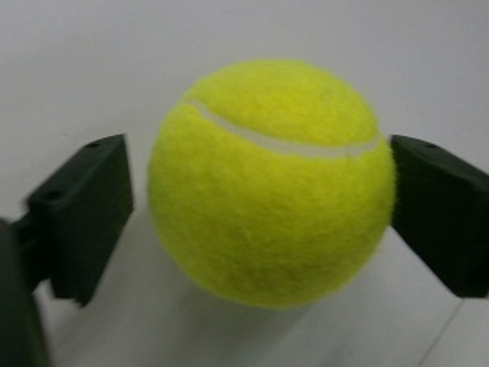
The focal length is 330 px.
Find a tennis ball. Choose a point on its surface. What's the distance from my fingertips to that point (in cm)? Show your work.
Where the fingertips would meet: pixel (249, 169), depth ≈ 10.8 cm
Tennis ball: pixel (272, 168), depth ≈ 7.0 cm
Ahead = object depth − fingertip depth = 7.0 − 10.8 = -3.8 cm
Right of the fingertips ≈ 0.3 cm
Down from the fingertips ≈ 0.2 cm
Straight-line distance = √(ahead² + right² + down²) = √((-3.8)² + 0.3² + 0.2²) = 3.8 cm
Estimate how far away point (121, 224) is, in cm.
9.0
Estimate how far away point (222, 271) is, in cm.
7.1
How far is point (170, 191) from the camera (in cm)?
7.1
